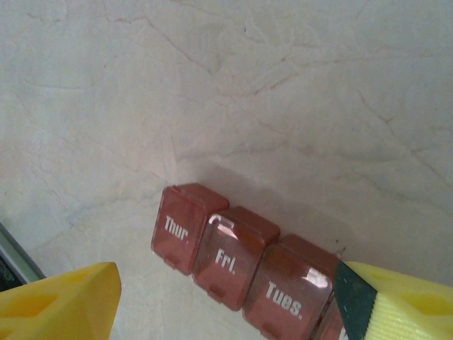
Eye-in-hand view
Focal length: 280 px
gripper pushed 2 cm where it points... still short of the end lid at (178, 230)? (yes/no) yes
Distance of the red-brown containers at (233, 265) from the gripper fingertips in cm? Around 3 cm, I'd say.
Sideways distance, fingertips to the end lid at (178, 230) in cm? Estimate: 2 cm left.
